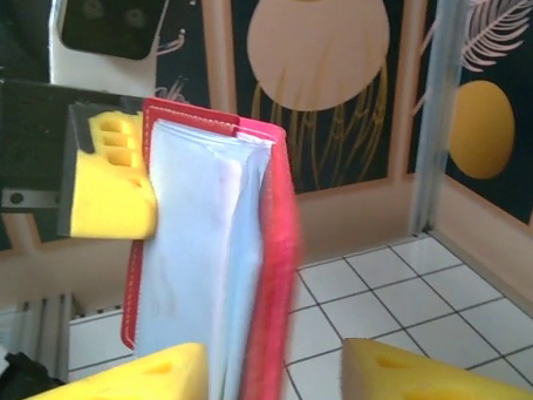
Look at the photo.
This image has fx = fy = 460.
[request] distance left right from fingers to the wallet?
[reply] left 0.3 cm
